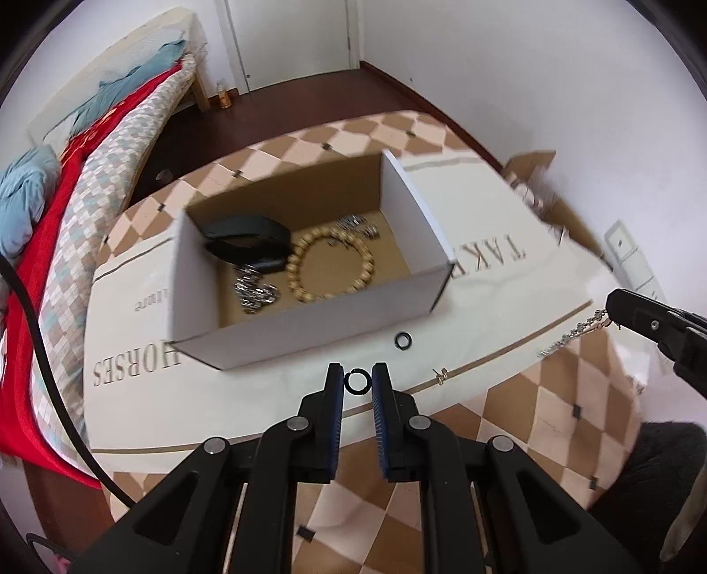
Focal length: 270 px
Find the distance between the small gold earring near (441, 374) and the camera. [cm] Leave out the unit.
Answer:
18.9
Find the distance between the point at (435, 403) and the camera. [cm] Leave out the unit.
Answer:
18.1
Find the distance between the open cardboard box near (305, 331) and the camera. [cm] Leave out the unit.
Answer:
16.9
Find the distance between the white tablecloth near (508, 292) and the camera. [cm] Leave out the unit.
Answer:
21.7
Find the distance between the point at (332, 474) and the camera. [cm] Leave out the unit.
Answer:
6.7
